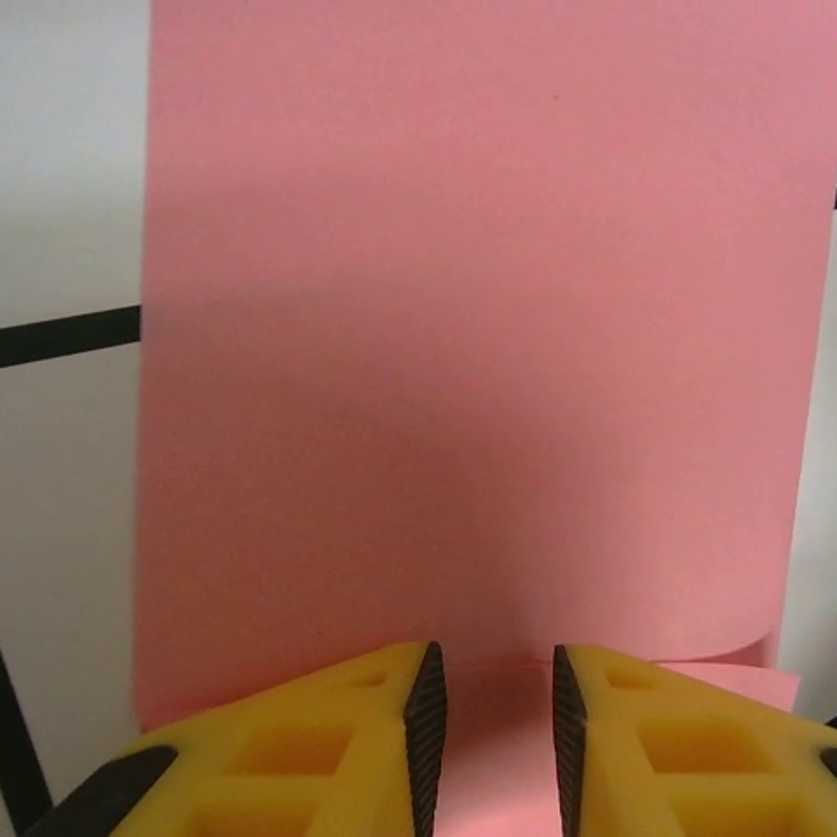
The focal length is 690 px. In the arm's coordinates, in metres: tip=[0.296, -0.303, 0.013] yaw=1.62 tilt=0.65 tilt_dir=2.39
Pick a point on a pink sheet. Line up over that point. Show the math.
Pink sheet: at (487, 257)
Spot straight below the gripper: (478, 660)
Offset right in the picture ≈ 0.001 m
Offset up in the picture ≈ 0.057 m
Picture right, in the arm's axes = (cos(yaw), sin(yaw)) = (cos(1.62), sin(1.62)) = (-0.049, 0.999)
Picture up, in the arm's axes = (-sin(yaw), cos(yaw)) = (-0.999, -0.049)
Move = offset right × picture right + offset up × picture up = 0.001 × (-0.049, 0.999) + 0.057 × (-0.999, -0.049) = (-0.057, -0.002) m
Target = tip + move = (0.296, -0.303) + (-0.057, -0.002) = (0.239, -0.305) m
Distance to move = √((-0.057)² + (-0.002)²) = 0.057 m
Already lined up (within 0.02 m)? 0.057 ≥ 0.02, so no
